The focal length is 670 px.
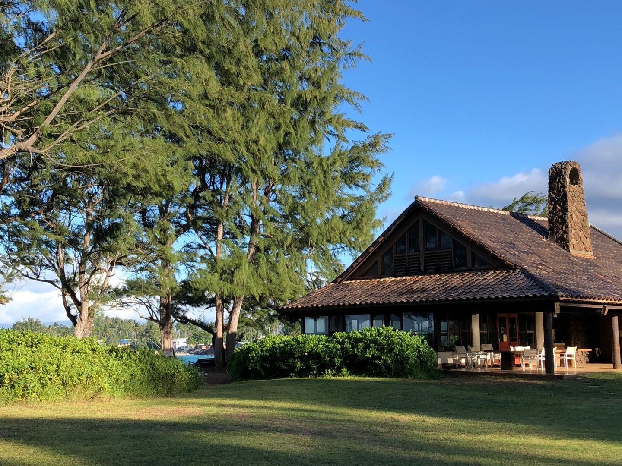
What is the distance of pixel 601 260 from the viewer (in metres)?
25.2

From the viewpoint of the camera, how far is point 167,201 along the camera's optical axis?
29.7m

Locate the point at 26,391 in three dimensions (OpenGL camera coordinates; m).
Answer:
(-5.32, -2.98, -12.92)

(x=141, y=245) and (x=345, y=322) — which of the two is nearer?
(x=345, y=322)

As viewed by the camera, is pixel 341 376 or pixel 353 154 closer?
pixel 341 376

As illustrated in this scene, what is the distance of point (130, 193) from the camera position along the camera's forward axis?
84.1 feet

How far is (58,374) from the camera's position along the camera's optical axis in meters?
13.4

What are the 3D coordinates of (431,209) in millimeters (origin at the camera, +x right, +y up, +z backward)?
(4143, 793, -22895)

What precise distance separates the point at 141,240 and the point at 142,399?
49.0ft

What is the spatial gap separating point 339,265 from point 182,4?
17.4 meters

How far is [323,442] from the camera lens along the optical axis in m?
8.71

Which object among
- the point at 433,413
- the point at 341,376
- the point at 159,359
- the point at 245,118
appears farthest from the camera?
the point at 245,118

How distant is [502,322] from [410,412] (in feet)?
40.1

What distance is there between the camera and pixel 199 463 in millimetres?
7294

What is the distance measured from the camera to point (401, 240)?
24301mm

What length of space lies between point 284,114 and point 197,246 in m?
7.34

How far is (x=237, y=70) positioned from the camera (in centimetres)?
2672

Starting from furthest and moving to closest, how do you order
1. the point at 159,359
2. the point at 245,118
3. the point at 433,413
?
the point at 245,118, the point at 159,359, the point at 433,413

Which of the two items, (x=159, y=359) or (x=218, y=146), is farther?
(x=218, y=146)

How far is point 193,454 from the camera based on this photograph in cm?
778

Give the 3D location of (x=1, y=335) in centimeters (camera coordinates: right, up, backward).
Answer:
(-575, -190, -1282)

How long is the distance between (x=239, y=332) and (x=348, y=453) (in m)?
29.2

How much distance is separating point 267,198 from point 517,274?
14.5 metres
